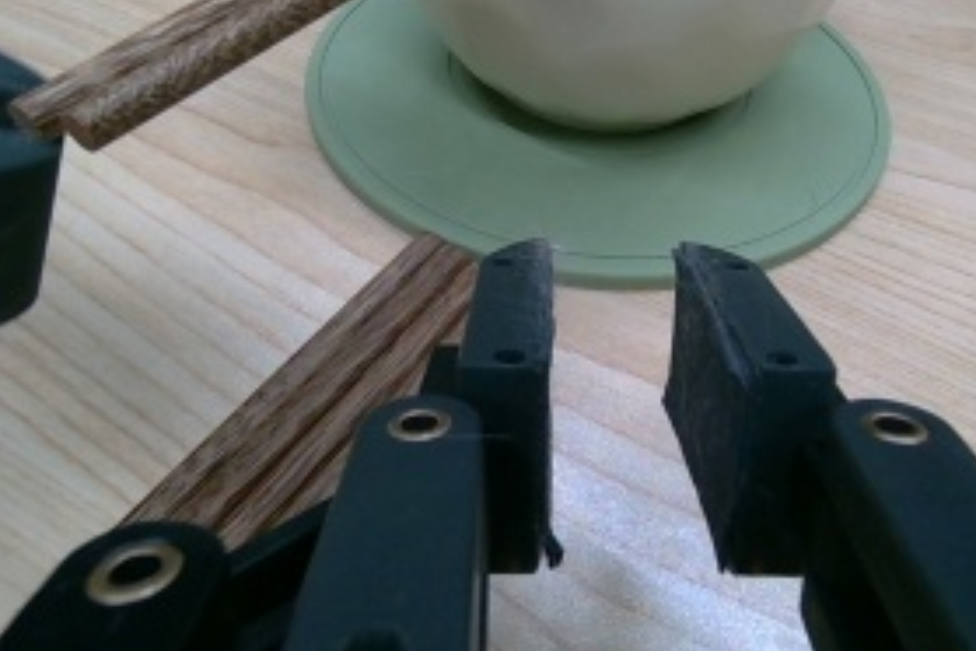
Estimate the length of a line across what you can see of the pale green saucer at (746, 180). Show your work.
Actual size ≈ 14.7 cm
Opposite edges: (308, 111), (878, 176)
Size in pixels = √((878 − 308)² + (176 − 111)²) = 574 px
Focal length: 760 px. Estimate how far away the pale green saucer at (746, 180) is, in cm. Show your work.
Distance from the camera = focal length × actual size ÷ size in pixels = 760 × 14.7 ÷ 574 = 19.5 cm
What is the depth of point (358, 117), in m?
0.195
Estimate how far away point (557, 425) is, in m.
0.143
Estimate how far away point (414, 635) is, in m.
0.046
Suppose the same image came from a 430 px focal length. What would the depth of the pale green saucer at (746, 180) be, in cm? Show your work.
Distance from the camera = focal length × actual size ÷ size in pixels = 430 × 14.7 ÷ 574 = 11.0 cm
